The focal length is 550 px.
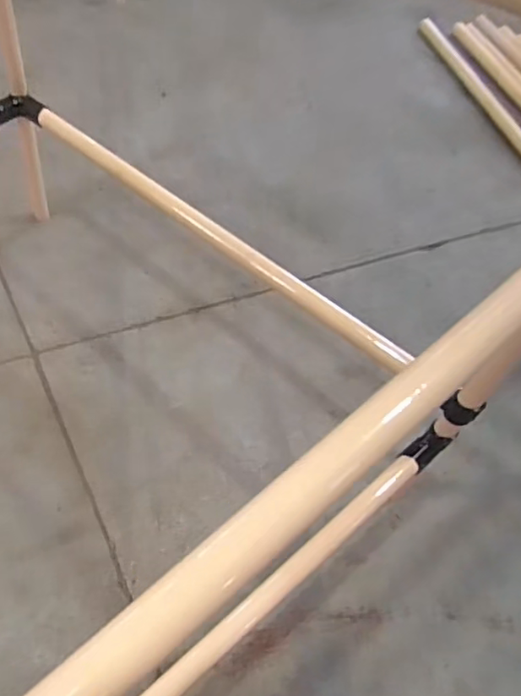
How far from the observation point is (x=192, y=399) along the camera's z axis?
89.8 centimetres

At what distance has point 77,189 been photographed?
121.6 centimetres

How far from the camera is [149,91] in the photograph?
1562 mm

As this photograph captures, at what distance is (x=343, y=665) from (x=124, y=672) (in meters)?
0.566

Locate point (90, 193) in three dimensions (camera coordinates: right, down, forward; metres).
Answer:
(-0.381, -0.313, 1.224)

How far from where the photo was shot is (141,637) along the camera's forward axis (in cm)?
20.5

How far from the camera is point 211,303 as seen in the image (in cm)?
106.0

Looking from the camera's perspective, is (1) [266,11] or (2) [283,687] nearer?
(2) [283,687]

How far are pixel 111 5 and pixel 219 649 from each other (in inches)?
74.53

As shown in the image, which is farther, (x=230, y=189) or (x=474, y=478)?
(x=230, y=189)

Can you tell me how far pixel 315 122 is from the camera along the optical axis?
4.864ft

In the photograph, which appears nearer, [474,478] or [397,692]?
[397,692]

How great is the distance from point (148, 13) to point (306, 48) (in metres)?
0.486

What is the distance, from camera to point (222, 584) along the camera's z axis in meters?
0.227

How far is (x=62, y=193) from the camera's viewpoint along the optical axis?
119.9cm

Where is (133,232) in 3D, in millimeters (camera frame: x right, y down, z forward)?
(-273, -217, 1156)

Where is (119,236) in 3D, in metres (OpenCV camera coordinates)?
(-0.299, -0.208, 1.142)

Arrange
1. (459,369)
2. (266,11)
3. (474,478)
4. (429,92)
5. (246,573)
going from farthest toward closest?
(266,11)
(429,92)
(474,478)
(459,369)
(246,573)

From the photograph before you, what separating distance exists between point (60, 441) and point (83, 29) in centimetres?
136.8

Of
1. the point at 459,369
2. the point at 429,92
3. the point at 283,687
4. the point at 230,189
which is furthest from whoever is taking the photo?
the point at 429,92

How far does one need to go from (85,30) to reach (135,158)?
572mm

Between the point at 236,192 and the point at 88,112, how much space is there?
17.95 inches

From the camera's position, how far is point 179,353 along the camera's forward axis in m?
0.956
